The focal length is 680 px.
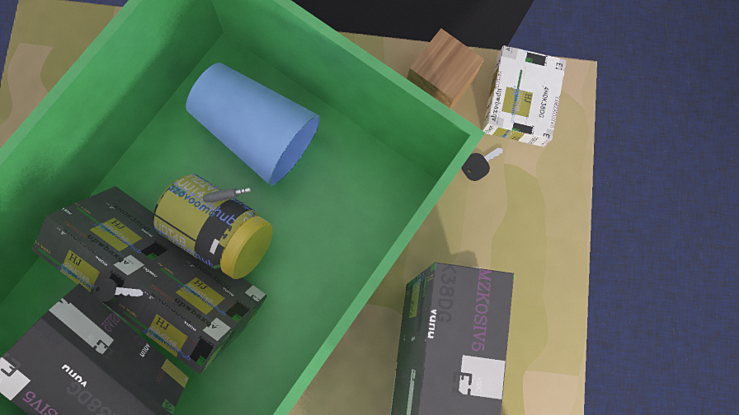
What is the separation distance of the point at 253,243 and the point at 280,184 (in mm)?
109

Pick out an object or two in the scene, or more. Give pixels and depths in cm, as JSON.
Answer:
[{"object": "box", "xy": [524, 96], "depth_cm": 70.3}, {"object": "cup", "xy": [252, 121], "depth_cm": 63.0}, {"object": "jar", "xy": [212, 226], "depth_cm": 59.6}, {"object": "plug", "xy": [223, 194], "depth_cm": 59.5}]

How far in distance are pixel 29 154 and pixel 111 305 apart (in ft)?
0.475

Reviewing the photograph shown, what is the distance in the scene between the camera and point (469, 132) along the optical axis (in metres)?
0.545

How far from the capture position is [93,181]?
2.221ft

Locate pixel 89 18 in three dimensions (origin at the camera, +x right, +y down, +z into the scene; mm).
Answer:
(-301, -203, 728)

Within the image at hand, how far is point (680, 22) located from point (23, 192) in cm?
151.1

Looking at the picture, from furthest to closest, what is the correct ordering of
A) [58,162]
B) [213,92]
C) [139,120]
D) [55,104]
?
[139,120] → [213,92] → [58,162] → [55,104]

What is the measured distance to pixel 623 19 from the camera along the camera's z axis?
5.230 feet

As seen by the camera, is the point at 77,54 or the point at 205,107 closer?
the point at 205,107

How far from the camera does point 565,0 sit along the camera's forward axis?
159.6cm

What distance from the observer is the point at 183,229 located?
23.76 inches

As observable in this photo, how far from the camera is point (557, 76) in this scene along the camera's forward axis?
0.709m

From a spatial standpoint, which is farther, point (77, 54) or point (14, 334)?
point (77, 54)

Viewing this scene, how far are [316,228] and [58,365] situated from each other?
276 millimetres

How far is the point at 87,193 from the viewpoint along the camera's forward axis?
2.235 ft

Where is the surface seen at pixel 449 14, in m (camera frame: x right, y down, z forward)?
(0.141, -0.340, 1.192)

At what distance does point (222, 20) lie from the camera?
69.3 cm
